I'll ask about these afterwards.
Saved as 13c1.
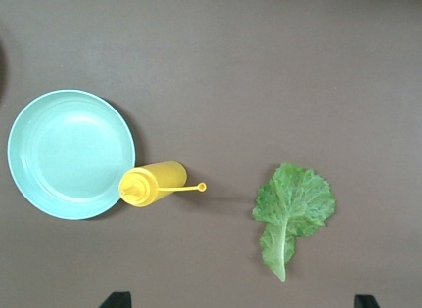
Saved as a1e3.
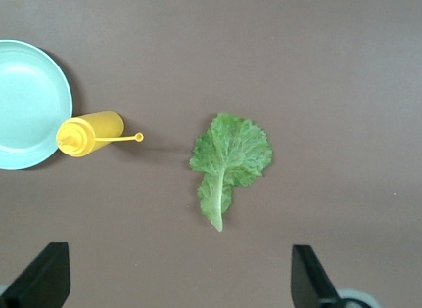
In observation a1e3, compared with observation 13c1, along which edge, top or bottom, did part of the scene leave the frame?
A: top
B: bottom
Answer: A
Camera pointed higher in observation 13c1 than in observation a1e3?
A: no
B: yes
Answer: B
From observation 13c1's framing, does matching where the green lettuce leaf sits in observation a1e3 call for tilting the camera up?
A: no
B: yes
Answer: A
